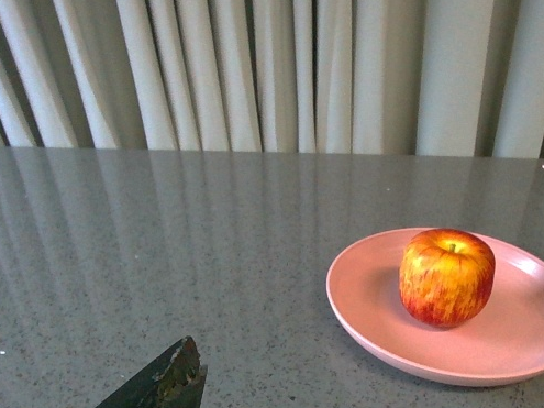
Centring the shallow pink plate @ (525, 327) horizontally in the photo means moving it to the left.
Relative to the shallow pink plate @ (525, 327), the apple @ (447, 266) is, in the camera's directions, 2.7 inches to the left, 1.9 inches up and 1.4 inches back.
